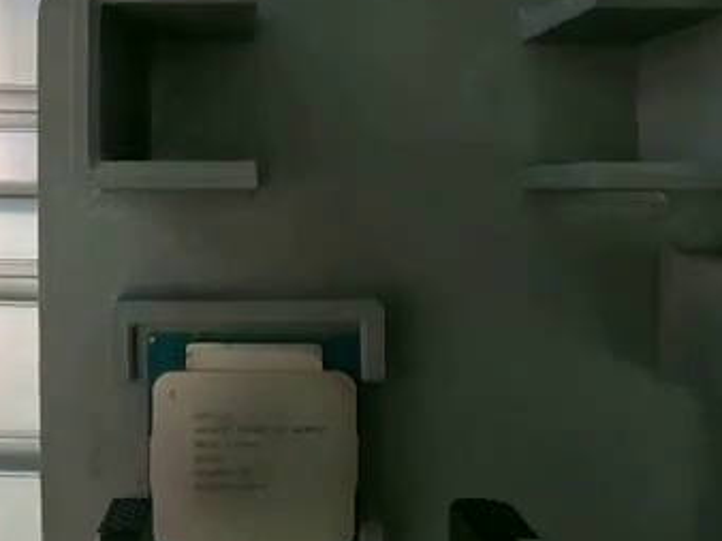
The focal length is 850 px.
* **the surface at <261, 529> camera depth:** 18.0 centimeters
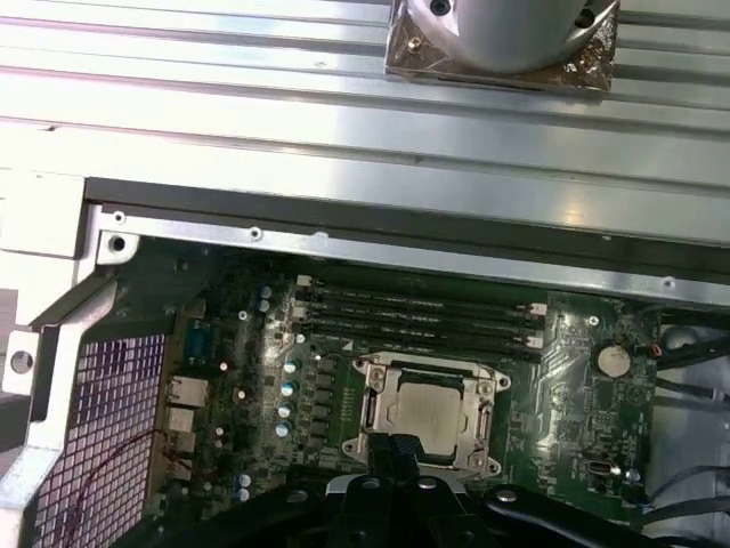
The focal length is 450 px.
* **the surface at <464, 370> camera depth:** 29.7 centimeters
